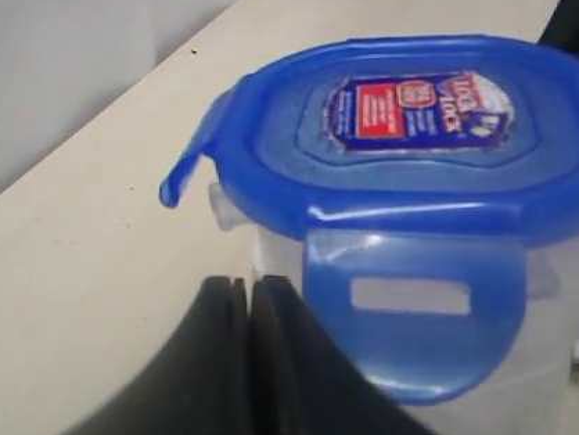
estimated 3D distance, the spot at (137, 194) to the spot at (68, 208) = 0.047 metres.
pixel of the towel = No towel in view.
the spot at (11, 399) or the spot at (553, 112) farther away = The spot at (11, 399).
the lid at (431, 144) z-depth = 0.134 metres.
